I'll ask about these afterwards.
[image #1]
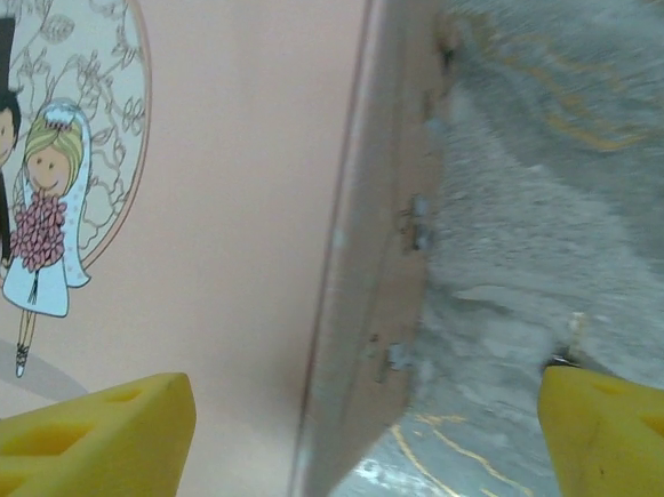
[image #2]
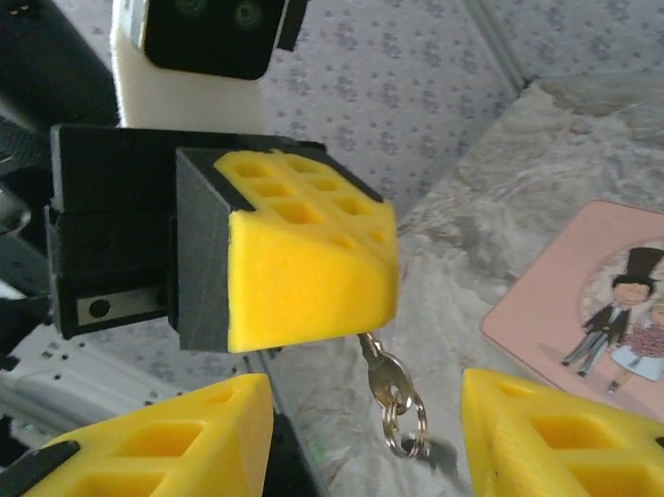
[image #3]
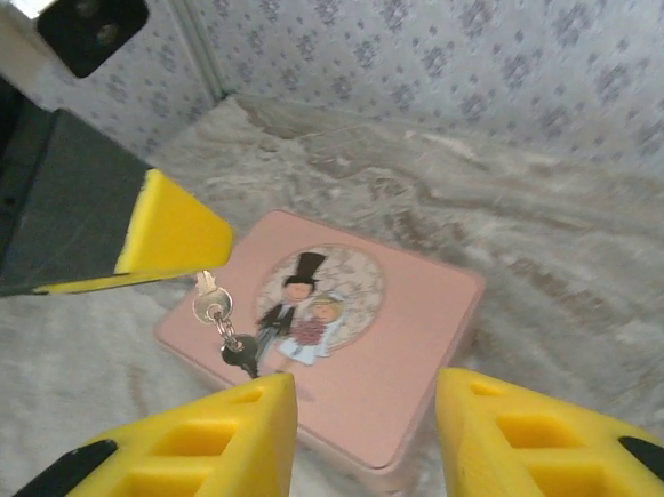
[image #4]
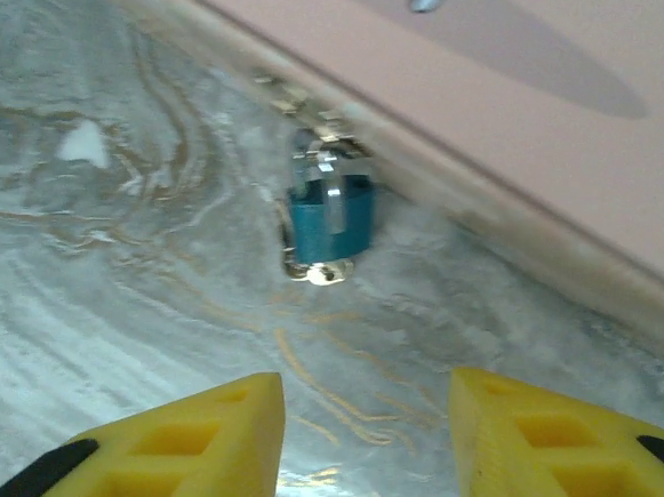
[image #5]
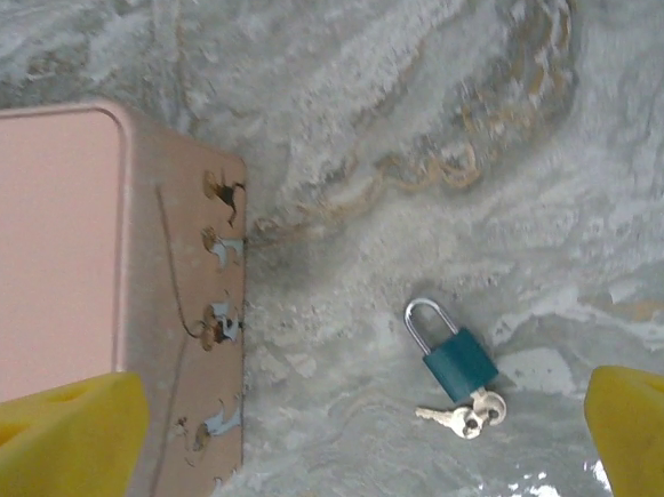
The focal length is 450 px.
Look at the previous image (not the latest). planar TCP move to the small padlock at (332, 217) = Left 0.9 centimeters / up 1.9 centimeters.
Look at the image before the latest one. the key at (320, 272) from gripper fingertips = 6.5 centimeters.
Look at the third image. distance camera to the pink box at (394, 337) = 35.0 centimeters.
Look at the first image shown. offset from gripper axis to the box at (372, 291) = Right 0.2 centimeters / up 0.1 centimeters.
